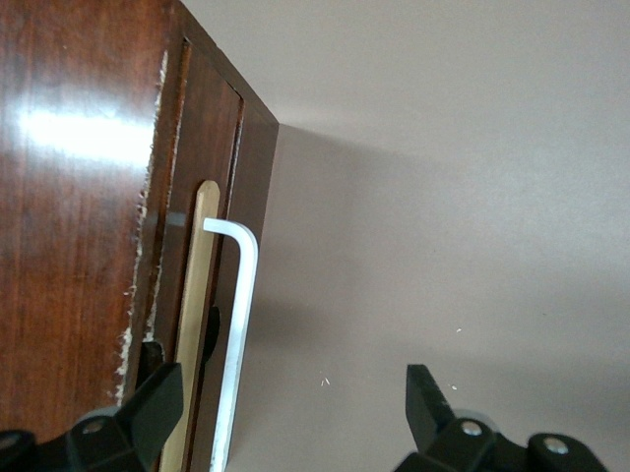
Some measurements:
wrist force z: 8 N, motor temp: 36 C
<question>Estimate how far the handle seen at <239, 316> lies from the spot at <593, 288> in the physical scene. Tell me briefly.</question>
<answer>My estimate is 31.7 centimeters.</answer>
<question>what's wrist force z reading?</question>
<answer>Wrist force z reads 8 N.</answer>
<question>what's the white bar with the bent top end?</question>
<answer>It's a handle.</answer>
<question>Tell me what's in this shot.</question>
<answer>A glossy dark brown wooden cabinet with a white handle on a pale wood strip, against a plain grey wall, with black gripper fingers at the bottom edge.</answer>
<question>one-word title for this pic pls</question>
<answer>Cabinet</answer>
